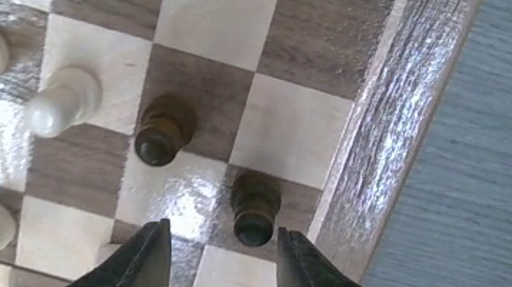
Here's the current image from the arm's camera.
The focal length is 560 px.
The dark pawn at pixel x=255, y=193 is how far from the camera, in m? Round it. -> 0.16 m
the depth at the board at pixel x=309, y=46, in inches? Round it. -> 6 in
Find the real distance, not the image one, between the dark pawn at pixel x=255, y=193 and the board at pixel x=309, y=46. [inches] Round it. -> 2 in
